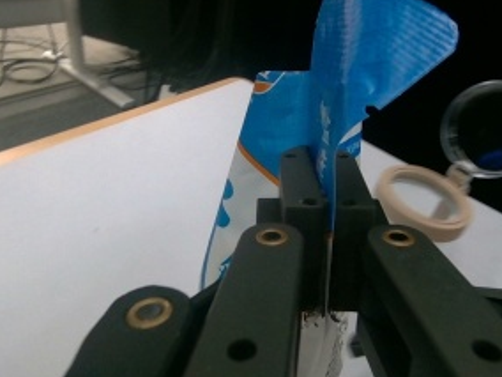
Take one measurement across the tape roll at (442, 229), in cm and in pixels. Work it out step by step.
Real size ≈ 7.6 cm
Opposite edges: (379, 182), (468, 221)
Size in pixels = √((468 - 379)² + (221 - 182)²) = 97 px
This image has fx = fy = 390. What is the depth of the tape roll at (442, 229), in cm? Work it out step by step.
Depth = focal length · real size / size in pixels = 390 · 7.6 / 97 = 30.6 cm
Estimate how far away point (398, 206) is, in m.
0.30
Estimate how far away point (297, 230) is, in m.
0.08
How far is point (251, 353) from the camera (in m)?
0.05
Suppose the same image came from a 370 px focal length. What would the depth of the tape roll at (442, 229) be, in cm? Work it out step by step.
Depth = focal length · real size / size in pixels = 370 · 7.6 / 97 = 29.0 cm
